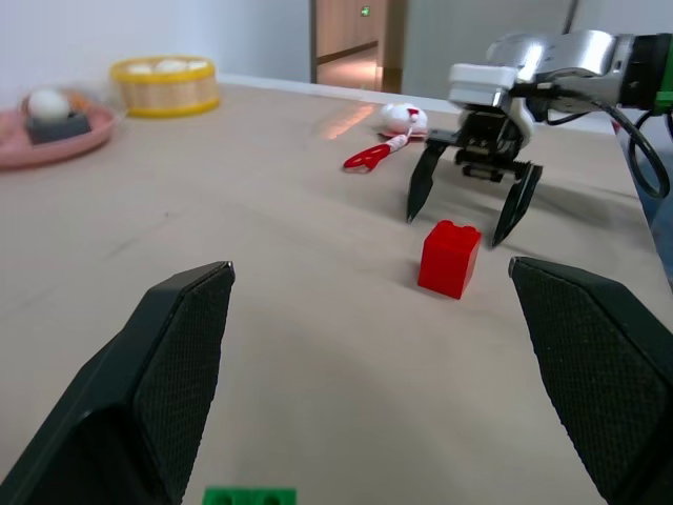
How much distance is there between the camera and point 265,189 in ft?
1.35

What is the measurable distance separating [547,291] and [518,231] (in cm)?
28.4

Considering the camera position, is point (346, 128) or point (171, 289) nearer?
point (171, 289)

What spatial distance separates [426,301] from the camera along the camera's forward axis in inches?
10.70

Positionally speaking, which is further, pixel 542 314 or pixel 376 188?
pixel 376 188

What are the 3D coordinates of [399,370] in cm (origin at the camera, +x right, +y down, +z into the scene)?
(3.3, 6.3, 22.1)

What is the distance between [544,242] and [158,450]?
33.8cm

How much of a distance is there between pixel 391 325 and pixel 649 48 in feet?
0.89

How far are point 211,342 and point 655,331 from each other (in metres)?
0.08

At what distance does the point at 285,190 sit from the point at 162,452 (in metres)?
0.36

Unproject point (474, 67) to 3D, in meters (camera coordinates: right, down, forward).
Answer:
(0.097, -0.131, 0.290)

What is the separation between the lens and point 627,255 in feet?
1.06

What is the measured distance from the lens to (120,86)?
1.978 ft

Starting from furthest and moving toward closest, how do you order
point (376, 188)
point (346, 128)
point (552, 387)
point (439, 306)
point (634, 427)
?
point (346, 128), point (376, 188), point (439, 306), point (552, 387), point (634, 427)

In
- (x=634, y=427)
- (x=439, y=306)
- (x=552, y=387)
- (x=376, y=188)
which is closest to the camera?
(x=634, y=427)

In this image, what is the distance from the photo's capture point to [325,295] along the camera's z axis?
0.904 feet

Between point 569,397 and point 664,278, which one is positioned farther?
point 664,278

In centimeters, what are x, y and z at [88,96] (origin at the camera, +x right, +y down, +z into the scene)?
(-39.4, -25.1, 65.1)

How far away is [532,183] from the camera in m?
0.33

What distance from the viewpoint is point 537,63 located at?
0.31 metres

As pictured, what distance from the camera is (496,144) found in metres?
0.33

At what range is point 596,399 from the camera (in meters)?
0.07

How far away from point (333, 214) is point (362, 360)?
0.559 ft
